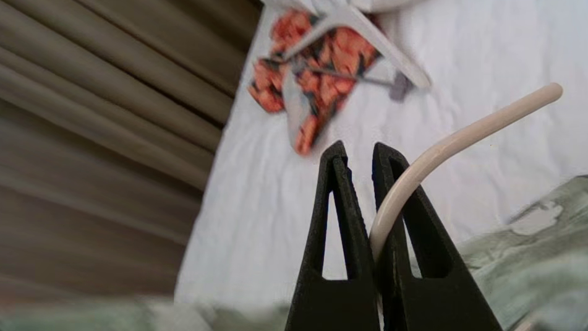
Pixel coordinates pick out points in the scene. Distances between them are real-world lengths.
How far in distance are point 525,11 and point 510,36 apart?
0.114 feet

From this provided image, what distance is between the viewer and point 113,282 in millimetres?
1531

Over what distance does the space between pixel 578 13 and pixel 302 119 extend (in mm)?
517

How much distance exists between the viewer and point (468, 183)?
1.466ft

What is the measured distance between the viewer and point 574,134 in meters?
0.36

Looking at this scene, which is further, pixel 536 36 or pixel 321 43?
pixel 321 43

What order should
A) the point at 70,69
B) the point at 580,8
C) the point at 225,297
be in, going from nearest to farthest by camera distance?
the point at 580,8, the point at 225,297, the point at 70,69

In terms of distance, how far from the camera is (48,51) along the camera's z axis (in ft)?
4.40

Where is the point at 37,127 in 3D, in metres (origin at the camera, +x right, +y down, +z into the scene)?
(-0.855, -0.126, 1.421)

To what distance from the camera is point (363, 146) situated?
680mm

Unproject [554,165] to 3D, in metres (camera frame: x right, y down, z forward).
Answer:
(0.259, 0.000, 0.371)

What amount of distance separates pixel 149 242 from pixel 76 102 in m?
0.58

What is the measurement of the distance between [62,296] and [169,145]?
24.86 inches

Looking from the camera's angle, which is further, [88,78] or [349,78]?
[88,78]

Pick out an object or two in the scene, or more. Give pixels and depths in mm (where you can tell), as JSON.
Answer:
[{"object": "hanger", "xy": [462, 133]}, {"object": "bed", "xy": [524, 58], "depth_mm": 445}]

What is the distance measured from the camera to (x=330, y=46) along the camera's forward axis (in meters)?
0.86

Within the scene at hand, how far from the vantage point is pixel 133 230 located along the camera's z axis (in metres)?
1.58

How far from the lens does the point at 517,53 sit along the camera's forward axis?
0.46 m
